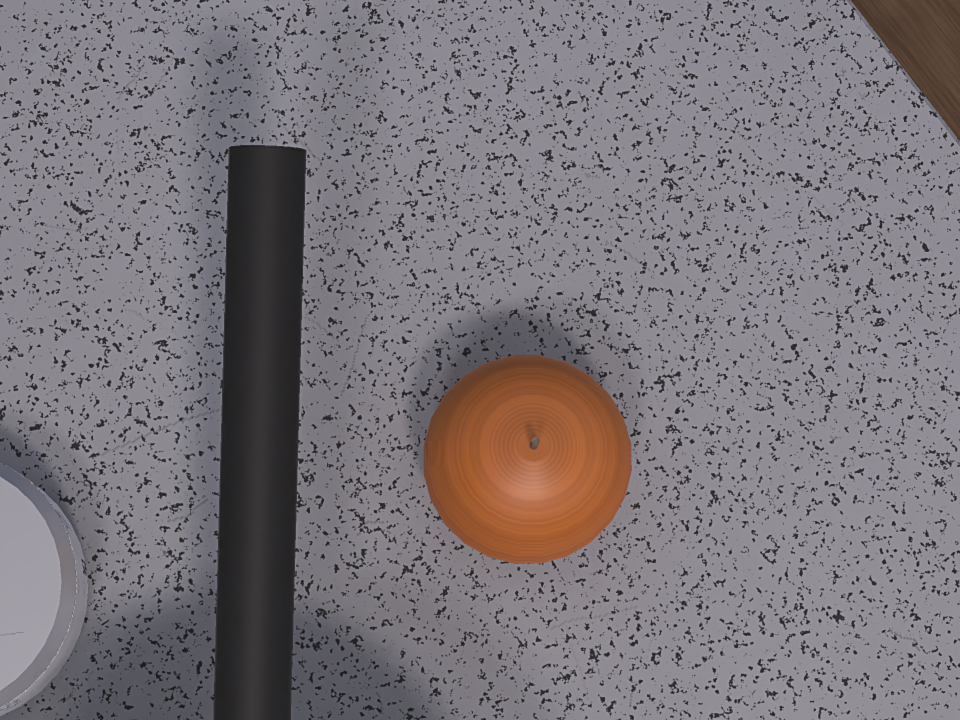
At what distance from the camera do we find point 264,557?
60.0cm

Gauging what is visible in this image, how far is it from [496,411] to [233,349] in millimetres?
94

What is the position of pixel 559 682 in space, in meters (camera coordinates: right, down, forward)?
(0.026, 0.105, 0.700)

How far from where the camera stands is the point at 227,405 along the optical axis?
604mm

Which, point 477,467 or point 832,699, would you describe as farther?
point 832,699

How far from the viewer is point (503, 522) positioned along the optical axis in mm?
656

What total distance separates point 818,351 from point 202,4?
241 millimetres

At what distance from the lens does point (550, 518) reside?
655 mm

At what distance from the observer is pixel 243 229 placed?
1.969 ft

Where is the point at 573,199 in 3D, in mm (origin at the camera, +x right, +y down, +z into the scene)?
(32, -54, 729)

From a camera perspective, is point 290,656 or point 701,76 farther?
point 701,76

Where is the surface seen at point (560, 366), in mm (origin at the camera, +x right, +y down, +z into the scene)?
(25, 2, 672)

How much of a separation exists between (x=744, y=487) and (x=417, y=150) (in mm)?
158

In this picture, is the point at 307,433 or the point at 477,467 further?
the point at 307,433

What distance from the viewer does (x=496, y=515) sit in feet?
2.151

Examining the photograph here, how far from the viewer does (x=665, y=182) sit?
73.2 cm

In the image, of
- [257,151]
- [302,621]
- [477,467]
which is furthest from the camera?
[302,621]

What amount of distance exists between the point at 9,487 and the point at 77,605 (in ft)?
0.140

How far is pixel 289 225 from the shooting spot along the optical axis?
0.602 m

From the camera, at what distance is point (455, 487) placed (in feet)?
2.163

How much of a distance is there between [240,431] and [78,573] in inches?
4.19

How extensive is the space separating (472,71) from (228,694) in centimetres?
24.4

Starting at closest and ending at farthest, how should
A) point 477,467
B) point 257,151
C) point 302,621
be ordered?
1. point 257,151
2. point 477,467
3. point 302,621
